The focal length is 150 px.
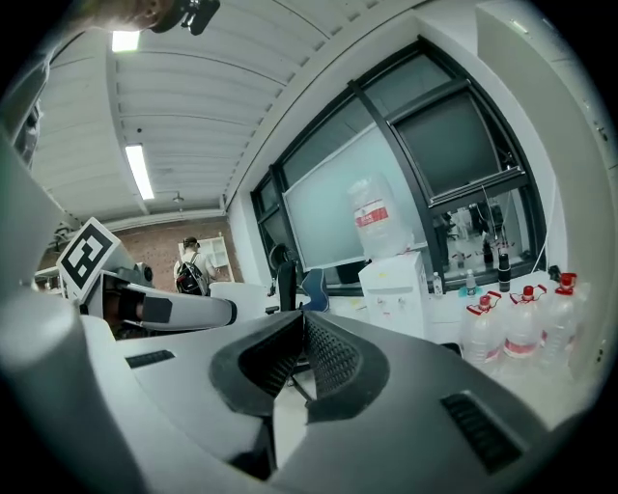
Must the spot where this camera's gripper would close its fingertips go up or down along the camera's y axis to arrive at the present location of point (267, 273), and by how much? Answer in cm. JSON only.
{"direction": "down", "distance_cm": 53.9}

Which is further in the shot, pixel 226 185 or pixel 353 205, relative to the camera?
pixel 226 185

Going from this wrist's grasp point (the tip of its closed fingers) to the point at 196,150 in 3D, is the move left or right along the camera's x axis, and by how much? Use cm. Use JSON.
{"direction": "left", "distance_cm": 159.6}

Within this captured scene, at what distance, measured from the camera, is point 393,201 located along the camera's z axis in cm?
66.3

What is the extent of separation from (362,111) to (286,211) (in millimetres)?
1637

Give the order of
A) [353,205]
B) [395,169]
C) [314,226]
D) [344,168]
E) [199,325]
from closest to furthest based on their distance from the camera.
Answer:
[199,325]
[353,205]
[395,169]
[344,168]
[314,226]

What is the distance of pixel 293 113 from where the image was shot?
1373mm

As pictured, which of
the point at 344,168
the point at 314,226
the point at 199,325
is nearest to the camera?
the point at 199,325

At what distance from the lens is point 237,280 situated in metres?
3.133

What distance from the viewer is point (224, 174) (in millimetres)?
2413

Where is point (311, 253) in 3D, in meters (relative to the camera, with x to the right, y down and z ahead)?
(0.056, 0.145, 2.008)

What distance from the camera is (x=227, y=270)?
9.883ft

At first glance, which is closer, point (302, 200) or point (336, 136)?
point (336, 136)

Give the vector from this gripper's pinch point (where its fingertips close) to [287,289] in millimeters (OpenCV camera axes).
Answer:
(-104, 208, 672)

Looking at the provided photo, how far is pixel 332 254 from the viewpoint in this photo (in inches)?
68.97

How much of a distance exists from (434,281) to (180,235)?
163.81 inches

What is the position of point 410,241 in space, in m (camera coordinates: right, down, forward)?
(0.542, -0.006, 0.669)

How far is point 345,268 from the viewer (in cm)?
198.2

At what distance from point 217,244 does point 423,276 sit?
352.9cm

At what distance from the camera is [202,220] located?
2.990 m

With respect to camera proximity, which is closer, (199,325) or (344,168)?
(199,325)

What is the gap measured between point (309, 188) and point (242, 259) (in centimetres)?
216.9

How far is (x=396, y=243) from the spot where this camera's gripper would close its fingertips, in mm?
725

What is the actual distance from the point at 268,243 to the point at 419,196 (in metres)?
2.512

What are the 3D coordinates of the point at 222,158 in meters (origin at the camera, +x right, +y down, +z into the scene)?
(-1.400, -1.394, 2.013)

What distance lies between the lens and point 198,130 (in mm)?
1324

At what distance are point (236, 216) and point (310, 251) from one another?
78.52 inches
